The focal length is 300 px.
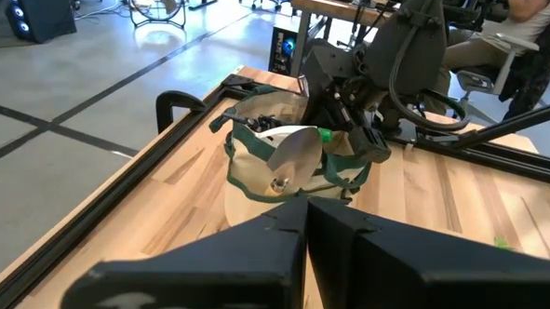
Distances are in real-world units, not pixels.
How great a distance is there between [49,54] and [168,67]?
3.410 feet

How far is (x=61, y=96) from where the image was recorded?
219.0cm

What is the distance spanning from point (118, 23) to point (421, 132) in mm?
3877

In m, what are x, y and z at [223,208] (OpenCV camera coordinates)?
(-0.074, 0.079, 0.436)

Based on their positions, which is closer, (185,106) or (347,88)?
(347,88)

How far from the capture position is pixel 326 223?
0.082 m

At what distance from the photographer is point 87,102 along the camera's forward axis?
2164 millimetres

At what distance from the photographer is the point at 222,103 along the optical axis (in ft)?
2.210

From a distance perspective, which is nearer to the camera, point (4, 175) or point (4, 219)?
point (4, 219)

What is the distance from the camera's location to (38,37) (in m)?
2.830

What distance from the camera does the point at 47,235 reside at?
35.4 cm

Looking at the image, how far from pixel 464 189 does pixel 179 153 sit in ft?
1.693

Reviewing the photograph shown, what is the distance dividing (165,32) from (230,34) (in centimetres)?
74.7

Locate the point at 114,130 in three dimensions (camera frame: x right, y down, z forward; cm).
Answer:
(-102.8, -15.1, 194.5)

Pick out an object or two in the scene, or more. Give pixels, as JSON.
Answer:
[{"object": "grey metal blade", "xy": [291, 157]}]

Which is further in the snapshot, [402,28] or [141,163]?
[141,163]

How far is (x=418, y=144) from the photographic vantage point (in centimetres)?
62.4

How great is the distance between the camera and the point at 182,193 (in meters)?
0.451
